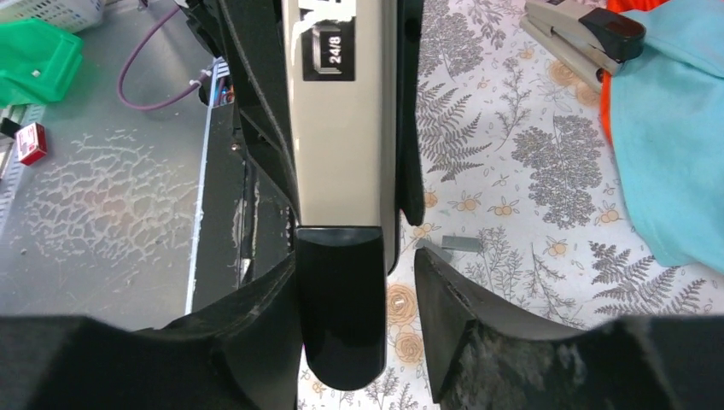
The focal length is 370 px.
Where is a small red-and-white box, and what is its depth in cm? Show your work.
Location: (31, 144)
Edges: (16, 146), (45, 142)
Span in the image = sqrt((45 - 16)^2 + (146 - 142)^2) = 29 px
True span ≈ 4.6 cm
Distance = focal length * true span / span in the image = 370 * 4.6 / 29 = 58.7 cm
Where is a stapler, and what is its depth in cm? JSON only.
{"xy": [592, 38], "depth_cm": 37.7}
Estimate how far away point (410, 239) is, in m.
0.391
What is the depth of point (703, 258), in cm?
28.7
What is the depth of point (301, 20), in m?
0.092
